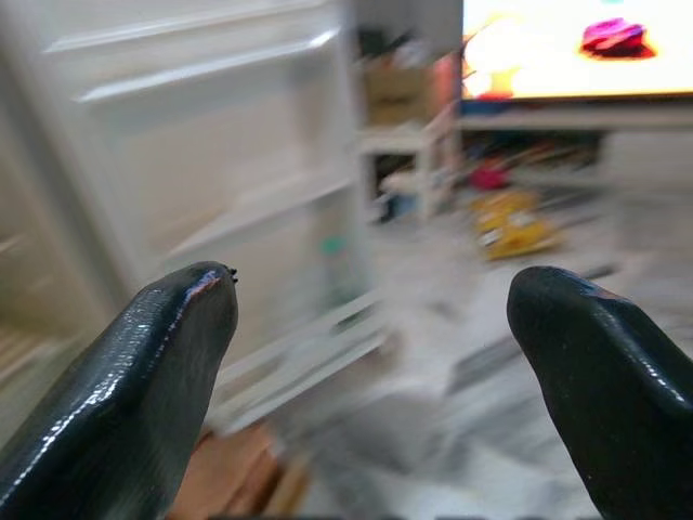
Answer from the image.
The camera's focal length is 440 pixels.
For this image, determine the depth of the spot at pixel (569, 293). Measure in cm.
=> 8.2 cm
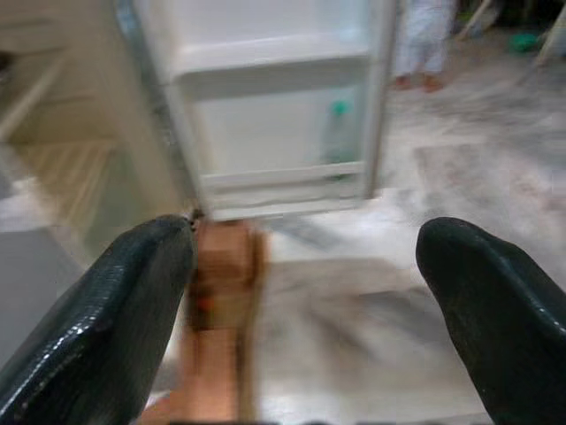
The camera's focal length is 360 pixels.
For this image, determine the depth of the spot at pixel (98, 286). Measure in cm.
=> 6.3 cm
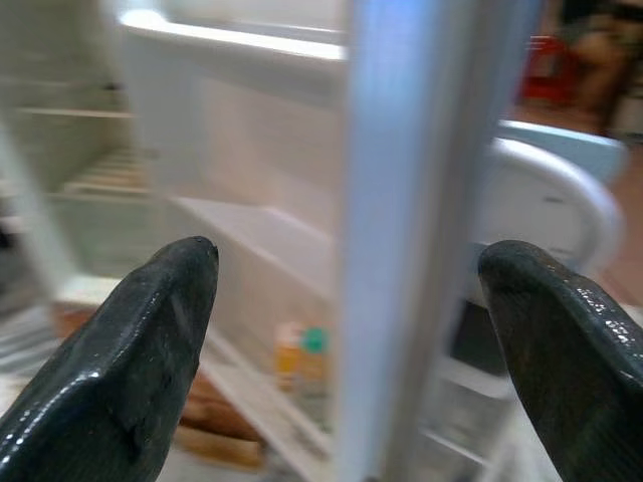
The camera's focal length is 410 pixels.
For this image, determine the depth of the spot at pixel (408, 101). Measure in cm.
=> 23.9 cm
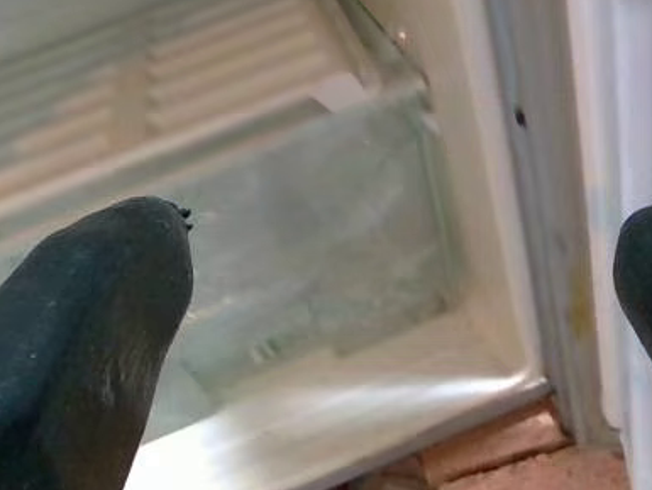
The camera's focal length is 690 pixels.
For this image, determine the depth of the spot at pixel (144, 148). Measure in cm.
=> 41.8 cm
